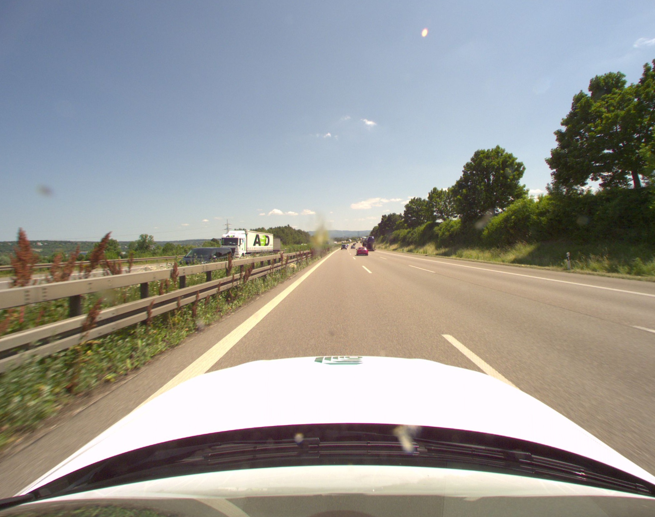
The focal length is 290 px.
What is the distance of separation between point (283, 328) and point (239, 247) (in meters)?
34.1

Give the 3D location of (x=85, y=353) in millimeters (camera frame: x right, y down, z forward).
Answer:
(-2784, 1072, 3508)

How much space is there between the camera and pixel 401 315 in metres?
6.63

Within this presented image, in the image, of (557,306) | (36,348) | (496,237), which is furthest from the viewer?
(496,237)

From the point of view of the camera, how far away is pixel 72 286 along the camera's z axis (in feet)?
12.1

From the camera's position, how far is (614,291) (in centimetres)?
945

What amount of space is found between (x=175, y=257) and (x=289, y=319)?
5.16 meters

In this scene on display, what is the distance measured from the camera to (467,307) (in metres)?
7.28

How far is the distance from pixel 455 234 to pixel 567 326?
45.4 meters

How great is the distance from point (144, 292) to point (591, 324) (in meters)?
8.39

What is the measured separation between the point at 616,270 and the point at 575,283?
766 centimetres

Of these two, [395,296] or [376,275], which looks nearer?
[395,296]

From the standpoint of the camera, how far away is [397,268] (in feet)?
65.3

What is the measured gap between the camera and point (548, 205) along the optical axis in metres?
27.3

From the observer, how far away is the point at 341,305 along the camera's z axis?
7.70 m

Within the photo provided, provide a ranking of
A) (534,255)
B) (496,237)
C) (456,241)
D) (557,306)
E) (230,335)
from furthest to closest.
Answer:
1. (456,241)
2. (496,237)
3. (534,255)
4. (557,306)
5. (230,335)

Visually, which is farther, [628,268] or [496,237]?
[496,237]

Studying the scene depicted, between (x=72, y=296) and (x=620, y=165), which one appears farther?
(x=620, y=165)

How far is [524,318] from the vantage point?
6109 mm

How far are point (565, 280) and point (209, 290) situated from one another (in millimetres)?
13869

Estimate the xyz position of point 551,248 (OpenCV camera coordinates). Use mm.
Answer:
(19237, -898, 24645)

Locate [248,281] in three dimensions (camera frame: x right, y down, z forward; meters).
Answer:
(-2.25, 0.65, 8.50)

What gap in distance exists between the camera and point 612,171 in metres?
23.2
